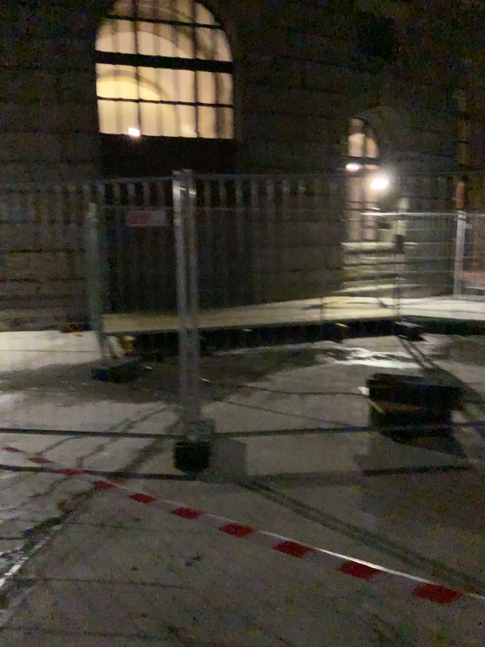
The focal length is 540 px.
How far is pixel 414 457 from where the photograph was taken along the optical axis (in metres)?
3.57

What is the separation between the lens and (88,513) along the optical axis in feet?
9.71

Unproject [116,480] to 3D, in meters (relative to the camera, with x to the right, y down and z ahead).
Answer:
(-0.78, 1.02, 3.35)

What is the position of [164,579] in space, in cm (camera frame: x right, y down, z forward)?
(-34, 115, 235)

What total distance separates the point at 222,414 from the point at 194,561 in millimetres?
2078

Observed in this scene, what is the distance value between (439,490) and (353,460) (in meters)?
0.61

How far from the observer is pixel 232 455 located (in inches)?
148

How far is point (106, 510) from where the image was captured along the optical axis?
9.78 feet

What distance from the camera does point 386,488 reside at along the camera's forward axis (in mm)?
3170

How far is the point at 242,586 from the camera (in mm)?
2273

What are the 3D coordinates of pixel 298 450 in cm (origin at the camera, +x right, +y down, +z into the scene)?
(40, 94, 377)

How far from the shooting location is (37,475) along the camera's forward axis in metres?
3.47

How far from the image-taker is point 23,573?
7.92 ft

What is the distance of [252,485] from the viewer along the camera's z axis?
3270mm
